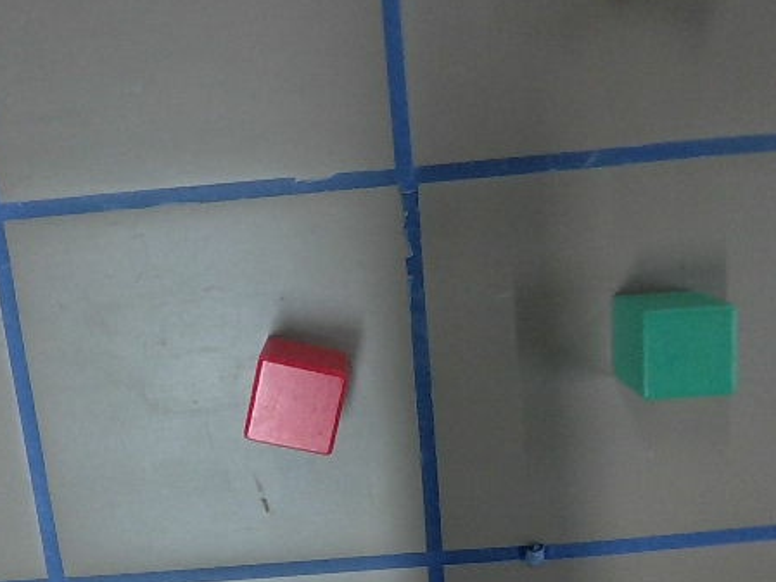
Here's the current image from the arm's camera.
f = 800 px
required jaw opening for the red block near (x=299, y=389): 4.8 cm.
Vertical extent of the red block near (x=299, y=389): 5.1 cm.
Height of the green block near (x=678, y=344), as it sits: 5.0 cm.
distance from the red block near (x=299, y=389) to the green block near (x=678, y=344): 20.0 cm.
